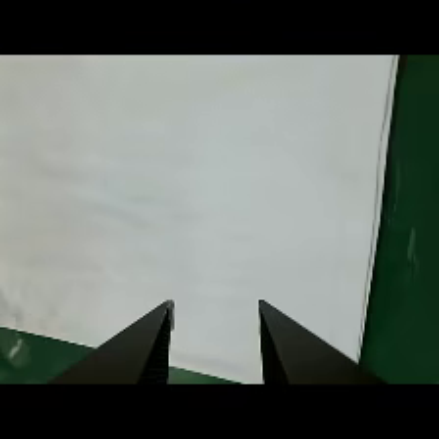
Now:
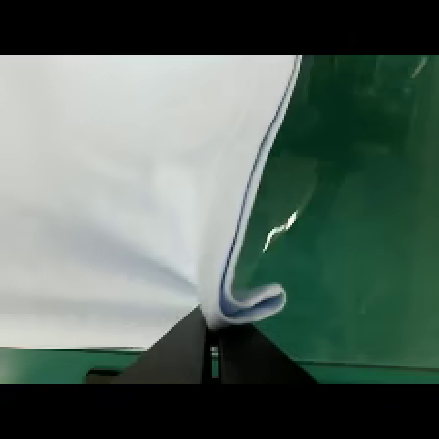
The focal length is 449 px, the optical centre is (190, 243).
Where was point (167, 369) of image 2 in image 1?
on the gripper
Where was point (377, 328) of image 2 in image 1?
out of view
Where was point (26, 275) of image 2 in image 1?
out of view
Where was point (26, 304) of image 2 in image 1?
out of view
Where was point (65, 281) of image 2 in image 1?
out of view
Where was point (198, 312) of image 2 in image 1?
on the gripper
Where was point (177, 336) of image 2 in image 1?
on the gripper
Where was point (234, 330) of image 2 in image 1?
on the gripper
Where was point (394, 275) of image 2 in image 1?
out of view
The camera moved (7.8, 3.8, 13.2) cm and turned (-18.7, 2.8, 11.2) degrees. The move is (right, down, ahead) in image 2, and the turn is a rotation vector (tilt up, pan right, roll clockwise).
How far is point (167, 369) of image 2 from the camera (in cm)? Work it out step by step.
Same point in image 1: it moves with the camera, so can't triangulate
Depth ≈ 11.1 cm
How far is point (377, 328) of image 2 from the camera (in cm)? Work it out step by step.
Same point in image 1: out of view, so can't triangulate
Depth ≈ 26.1 cm
